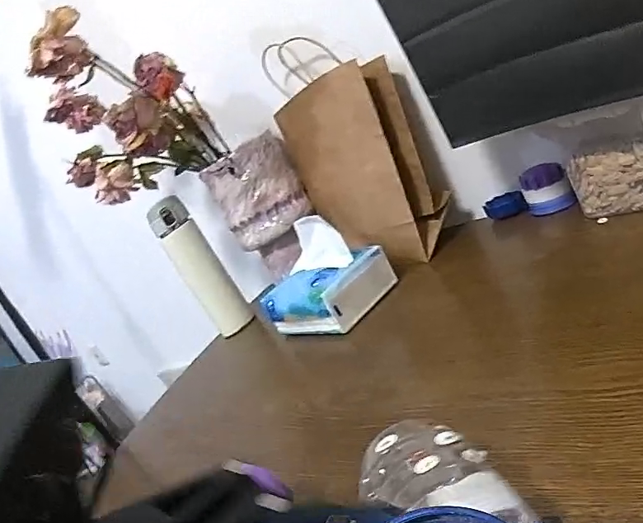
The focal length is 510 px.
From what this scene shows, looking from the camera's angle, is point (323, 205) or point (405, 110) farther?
point (323, 205)

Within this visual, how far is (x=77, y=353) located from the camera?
1938mm

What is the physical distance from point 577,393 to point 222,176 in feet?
1.916

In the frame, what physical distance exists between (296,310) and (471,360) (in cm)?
25.5

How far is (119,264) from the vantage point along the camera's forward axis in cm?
131.5

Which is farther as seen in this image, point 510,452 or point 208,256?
point 208,256

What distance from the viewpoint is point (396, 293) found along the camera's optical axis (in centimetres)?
57.2

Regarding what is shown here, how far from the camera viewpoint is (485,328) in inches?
15.73

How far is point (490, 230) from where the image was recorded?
0.599m

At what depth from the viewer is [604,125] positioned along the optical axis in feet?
1.489

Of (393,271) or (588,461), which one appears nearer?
(588,461)

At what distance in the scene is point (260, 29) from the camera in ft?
2.306

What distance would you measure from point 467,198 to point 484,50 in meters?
0.261

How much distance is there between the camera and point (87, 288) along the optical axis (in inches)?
60.15

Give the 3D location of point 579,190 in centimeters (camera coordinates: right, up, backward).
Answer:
(25.8, 8.5, -47.7)

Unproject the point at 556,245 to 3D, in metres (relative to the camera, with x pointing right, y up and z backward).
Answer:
(0.228, 0.024, -0.466)

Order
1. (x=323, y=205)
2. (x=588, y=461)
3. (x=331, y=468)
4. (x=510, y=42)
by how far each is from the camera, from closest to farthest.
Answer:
1. (x=588, y=461)
2. (x=331, y=468)
3. (x=510, y=42)
4. (x=323, y=205)

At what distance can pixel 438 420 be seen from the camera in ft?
1.062

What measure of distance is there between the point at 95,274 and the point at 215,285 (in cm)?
84.1

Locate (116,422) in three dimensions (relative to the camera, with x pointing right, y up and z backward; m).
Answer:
(-0.889, -0.606, -1.942)

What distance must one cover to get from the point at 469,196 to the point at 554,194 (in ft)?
0.450

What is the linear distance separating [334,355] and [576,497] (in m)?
0.329

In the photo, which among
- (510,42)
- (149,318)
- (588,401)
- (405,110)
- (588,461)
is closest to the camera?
(588,461)
